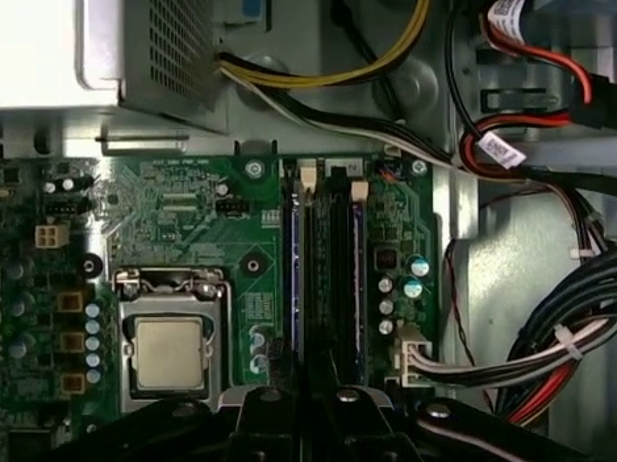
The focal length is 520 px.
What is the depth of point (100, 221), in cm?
23.8
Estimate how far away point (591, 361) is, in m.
0.246
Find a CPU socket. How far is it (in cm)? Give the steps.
Pixel: (176, 307)
Opposite edges: (121, 341), (226, 335)
Size in pixels = sqrt((226 - 121)**2 + (341 - 335)**2) = 105 px
True size ~ 4.7 cm
Depth = focal length * true size / size in pixels = 520 * 4.7 / 105 = 23.3 cm
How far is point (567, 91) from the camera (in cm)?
23.2
